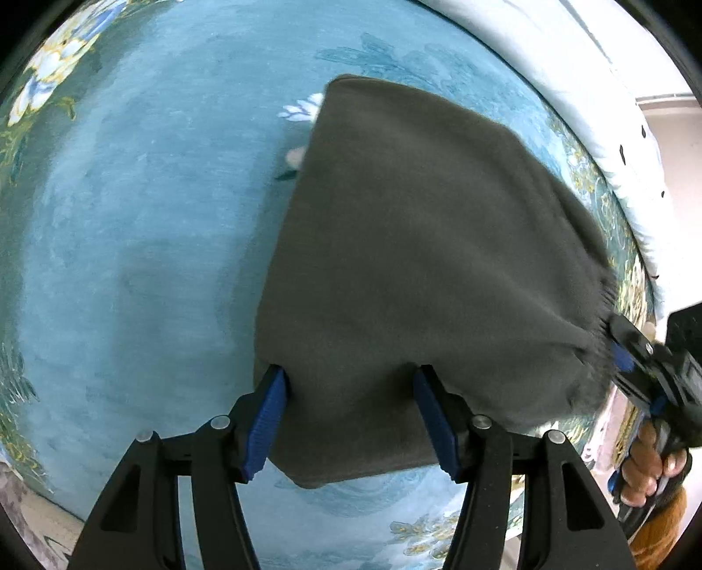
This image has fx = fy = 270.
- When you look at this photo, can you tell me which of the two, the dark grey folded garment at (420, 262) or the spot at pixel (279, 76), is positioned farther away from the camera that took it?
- the spot at pixel (279, 76)
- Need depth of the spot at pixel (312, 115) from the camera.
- about 6.2 inches
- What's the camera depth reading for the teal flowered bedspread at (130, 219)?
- about 5.2 inches
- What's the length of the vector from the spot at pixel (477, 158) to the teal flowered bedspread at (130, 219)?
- about 9.0 inches
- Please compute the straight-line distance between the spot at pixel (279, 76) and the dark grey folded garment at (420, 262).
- about 6.9 inches
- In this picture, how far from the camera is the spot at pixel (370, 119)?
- about 5.1 inches
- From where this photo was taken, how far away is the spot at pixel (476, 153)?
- about 5.3 inches
